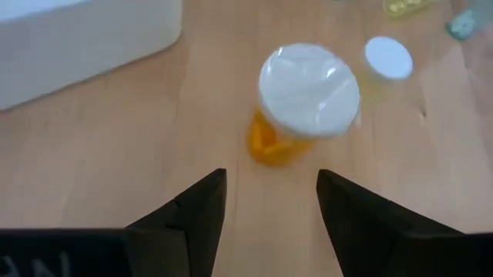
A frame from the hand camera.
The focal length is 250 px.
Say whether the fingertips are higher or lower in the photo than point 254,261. higher
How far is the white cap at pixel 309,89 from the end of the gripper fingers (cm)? approx. 4.4 centimetres
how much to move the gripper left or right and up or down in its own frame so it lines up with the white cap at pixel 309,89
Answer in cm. right 1.6 centimetres, then up 4.0 centimetres
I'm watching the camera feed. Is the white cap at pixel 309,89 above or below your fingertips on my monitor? above
